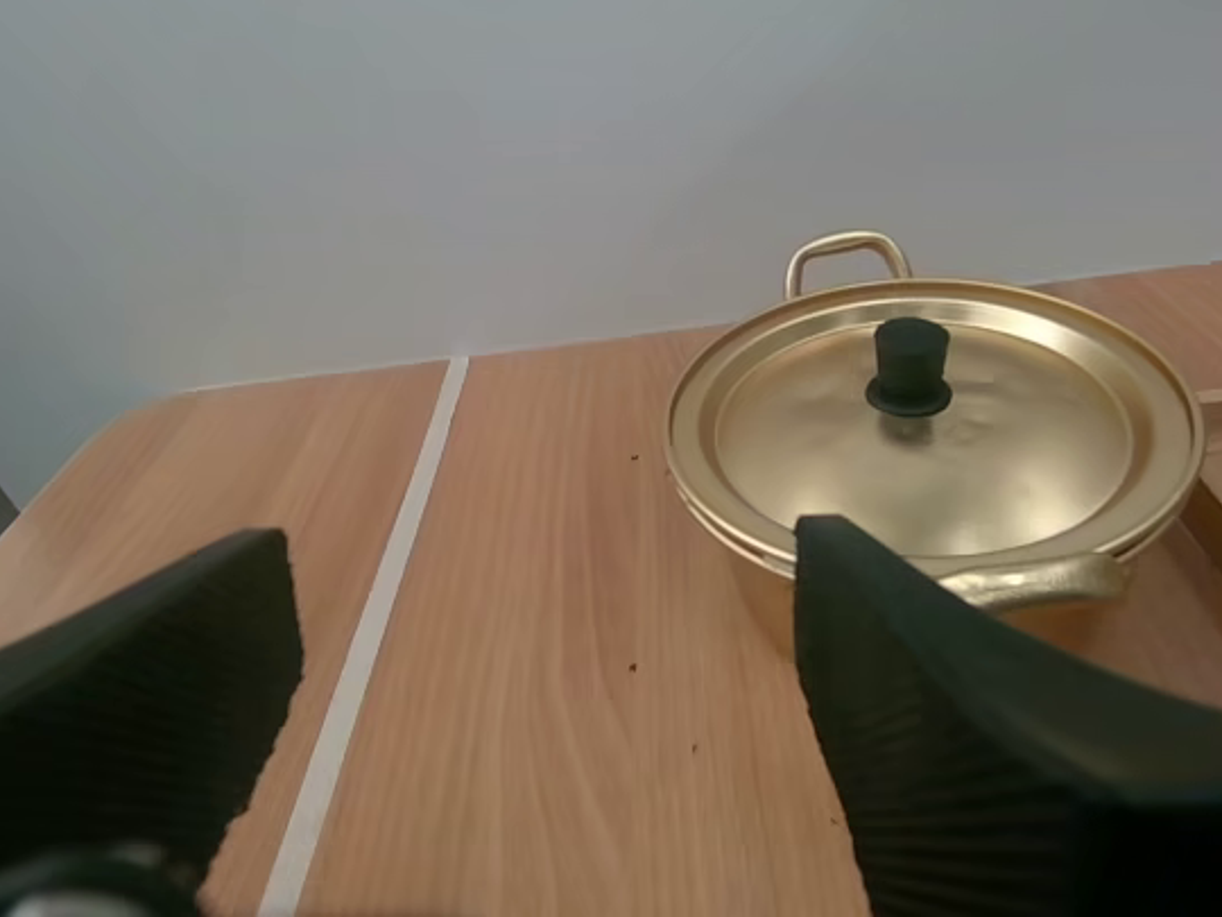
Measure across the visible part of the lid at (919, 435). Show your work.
True span ≈ 16.7 cm
Endpoints: (700, 357), (1164, 523)
Span in the image = √((1164 − 700)² + (523 − 357)²) = 493 px
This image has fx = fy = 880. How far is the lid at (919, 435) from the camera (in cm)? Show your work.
Depth = focal length × true span ÷ span in the image = 880 × 16.7 ÷ 493 = 29.8 cm
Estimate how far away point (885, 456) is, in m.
0.28
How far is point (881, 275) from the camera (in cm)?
49.0
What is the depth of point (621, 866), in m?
0.25
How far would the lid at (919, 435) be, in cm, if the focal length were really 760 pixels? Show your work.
Depth = focal length × true span ÷ span in the image = 760 × 16.7 ÷ 493 = 25.7 cm
